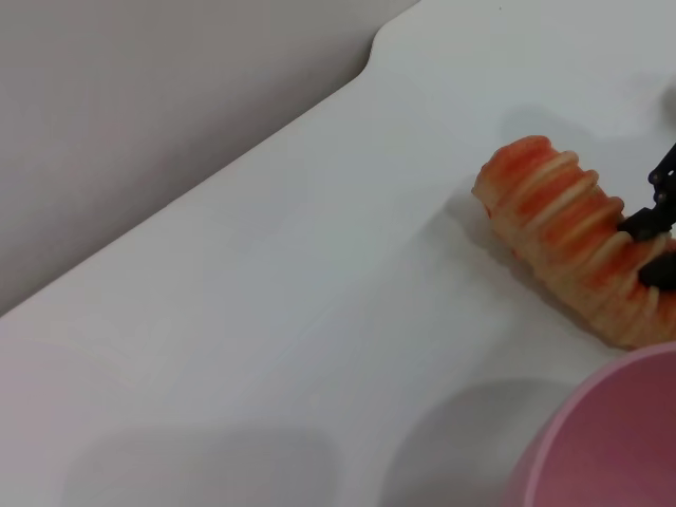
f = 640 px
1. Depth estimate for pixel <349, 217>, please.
34.4cm
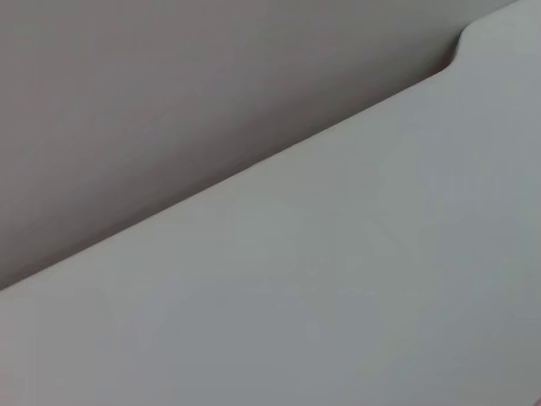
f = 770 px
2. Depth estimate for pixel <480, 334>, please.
34.9cm
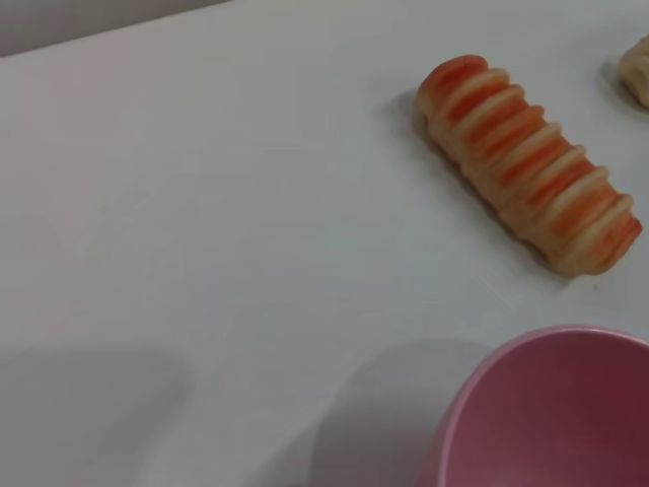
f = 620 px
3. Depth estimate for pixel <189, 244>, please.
27.9cm
